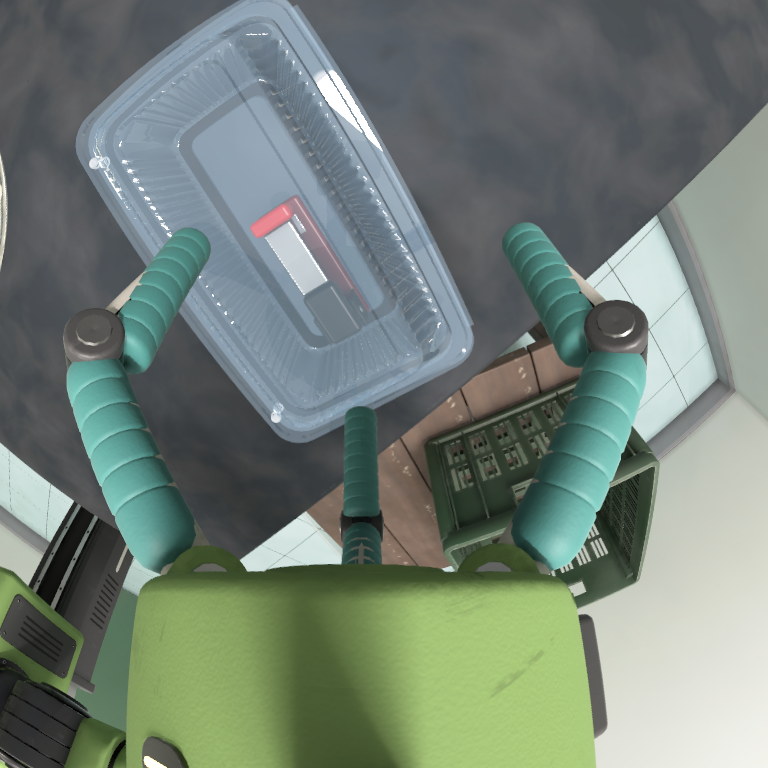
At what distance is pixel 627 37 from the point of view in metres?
0.111

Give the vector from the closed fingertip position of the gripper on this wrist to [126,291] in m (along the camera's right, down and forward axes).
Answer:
(-0.052, 0.003, -0.052)

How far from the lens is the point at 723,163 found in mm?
453

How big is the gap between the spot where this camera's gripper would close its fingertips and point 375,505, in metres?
0.071

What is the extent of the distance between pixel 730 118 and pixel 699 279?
40.98 inches

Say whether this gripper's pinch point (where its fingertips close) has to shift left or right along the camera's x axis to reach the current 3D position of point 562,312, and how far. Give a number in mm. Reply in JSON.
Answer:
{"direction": "right", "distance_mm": 48}

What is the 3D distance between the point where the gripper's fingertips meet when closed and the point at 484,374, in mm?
529

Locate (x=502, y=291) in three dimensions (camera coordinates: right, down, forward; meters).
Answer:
(0.060, -0.047, 0.188)

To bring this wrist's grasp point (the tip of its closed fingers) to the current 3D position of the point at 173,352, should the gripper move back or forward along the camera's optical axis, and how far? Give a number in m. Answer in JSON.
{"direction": "forward", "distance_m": 0.069}

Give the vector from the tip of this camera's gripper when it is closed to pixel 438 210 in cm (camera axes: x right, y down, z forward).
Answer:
(3.4, -5.5, 3.8)

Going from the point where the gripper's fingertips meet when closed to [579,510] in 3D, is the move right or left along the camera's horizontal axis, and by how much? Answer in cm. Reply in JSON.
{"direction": "right", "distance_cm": 4.0}

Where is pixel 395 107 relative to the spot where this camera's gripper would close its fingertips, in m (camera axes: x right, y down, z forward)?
(0.014, -0.096, 0.012)

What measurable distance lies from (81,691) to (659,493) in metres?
2.921

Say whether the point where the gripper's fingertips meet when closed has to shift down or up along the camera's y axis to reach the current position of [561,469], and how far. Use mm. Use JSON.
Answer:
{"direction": "down", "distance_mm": 39}

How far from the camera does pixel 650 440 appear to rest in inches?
50.85

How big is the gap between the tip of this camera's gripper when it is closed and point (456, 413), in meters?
0.561

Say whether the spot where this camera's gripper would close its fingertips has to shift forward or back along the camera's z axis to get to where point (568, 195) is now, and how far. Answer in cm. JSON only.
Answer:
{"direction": "forward", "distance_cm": 3.4}

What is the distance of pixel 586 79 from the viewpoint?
0.420 ft

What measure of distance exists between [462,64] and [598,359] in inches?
5.88

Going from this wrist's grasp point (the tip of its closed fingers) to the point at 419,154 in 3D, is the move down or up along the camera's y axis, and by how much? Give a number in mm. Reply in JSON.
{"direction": "up", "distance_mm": 77}
